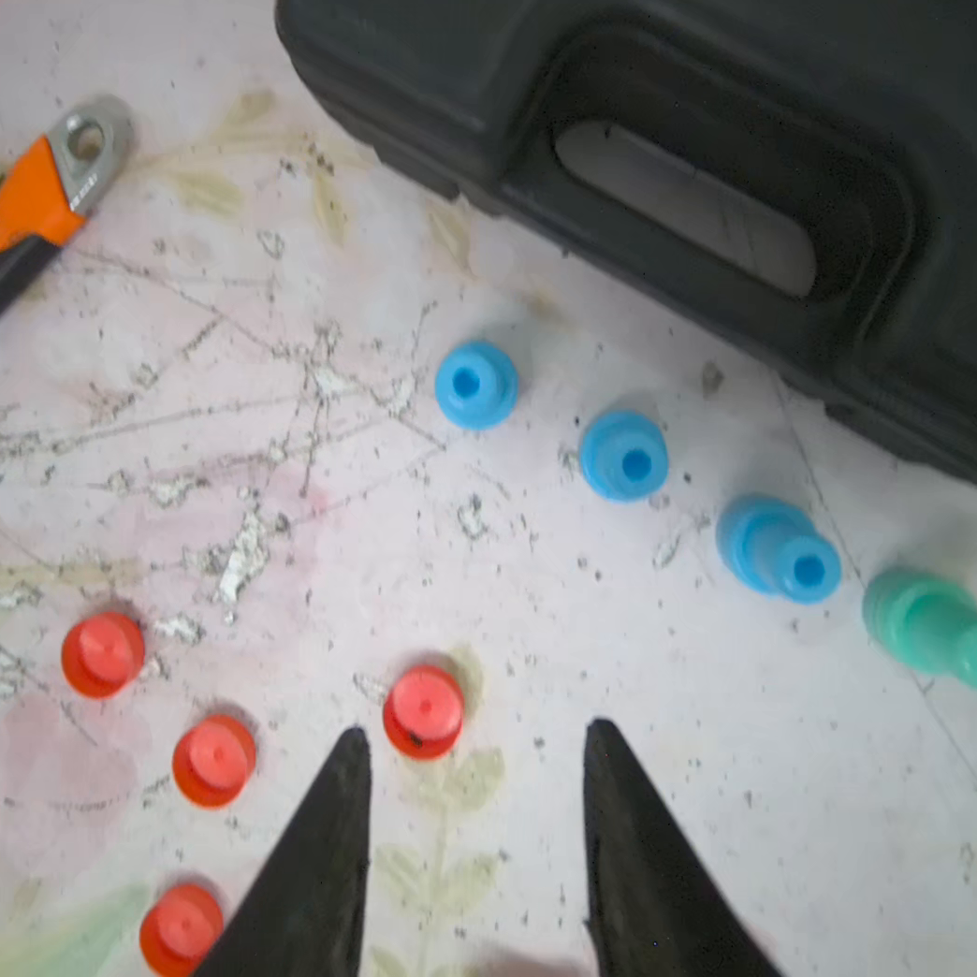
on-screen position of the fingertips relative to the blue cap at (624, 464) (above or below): Below.
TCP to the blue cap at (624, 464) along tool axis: 85 mm.
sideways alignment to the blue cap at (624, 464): Right: 41 mm.
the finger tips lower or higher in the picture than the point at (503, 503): Lower.
